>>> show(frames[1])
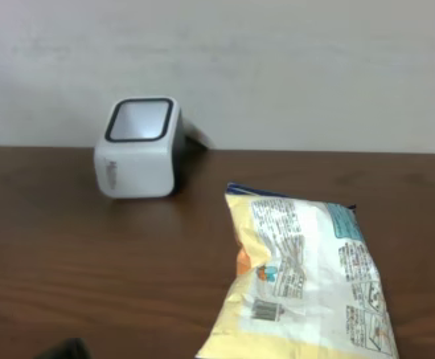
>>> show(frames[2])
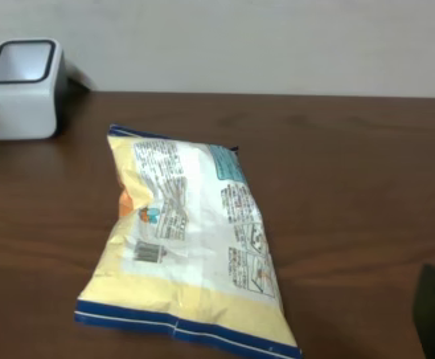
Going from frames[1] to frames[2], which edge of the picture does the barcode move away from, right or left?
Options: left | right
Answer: right
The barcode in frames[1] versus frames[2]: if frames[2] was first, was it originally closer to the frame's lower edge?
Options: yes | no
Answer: no
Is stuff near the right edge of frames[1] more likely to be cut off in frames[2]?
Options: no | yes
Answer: no
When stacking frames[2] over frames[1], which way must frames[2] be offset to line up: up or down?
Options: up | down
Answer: down
